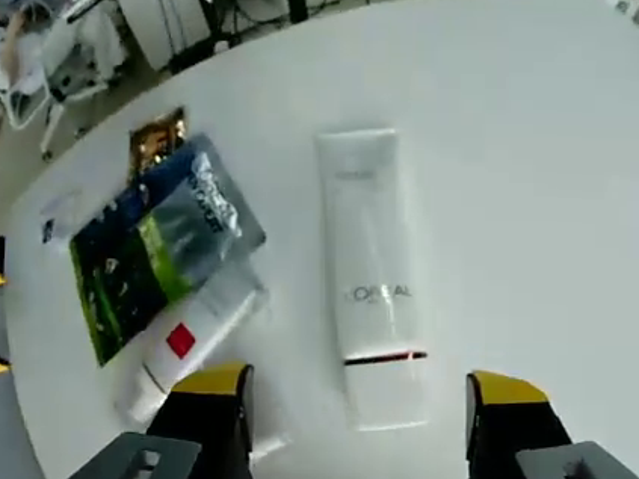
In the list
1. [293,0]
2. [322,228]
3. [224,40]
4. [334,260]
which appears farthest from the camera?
[224,40]

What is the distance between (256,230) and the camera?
19.8cm

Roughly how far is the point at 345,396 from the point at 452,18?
38.4cm

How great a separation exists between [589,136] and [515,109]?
8.2 cm

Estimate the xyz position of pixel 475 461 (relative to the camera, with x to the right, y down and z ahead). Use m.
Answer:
(0.041, 0.064, 0.067)

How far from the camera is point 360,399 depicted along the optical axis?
13.4 cm

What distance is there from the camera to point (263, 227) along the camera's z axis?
20.1cm

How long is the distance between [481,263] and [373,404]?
4.19 inches

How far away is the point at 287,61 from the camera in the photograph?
26.5cm

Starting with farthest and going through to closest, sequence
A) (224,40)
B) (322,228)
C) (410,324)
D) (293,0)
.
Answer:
(224,40) → (293,0) → (322,228) → (410,324)

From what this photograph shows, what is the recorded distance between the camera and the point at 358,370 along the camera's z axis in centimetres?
13.9

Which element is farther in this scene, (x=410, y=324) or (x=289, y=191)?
(x=289, y=191)

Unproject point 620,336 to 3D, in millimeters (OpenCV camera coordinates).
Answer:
(206, 73, 142)

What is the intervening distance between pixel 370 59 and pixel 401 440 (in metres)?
0.29

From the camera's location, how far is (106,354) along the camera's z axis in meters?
0.18

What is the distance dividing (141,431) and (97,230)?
0.15 metres

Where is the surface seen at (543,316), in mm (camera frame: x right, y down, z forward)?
(136, 50, 159)

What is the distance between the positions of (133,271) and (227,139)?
0.396ft

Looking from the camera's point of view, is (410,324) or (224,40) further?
(224,40)

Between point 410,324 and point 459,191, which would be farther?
point 459,191

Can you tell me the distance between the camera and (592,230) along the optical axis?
0.17 metres

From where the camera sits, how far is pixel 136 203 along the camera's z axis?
8.64 inches

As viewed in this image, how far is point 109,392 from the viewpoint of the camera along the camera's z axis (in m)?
0.17
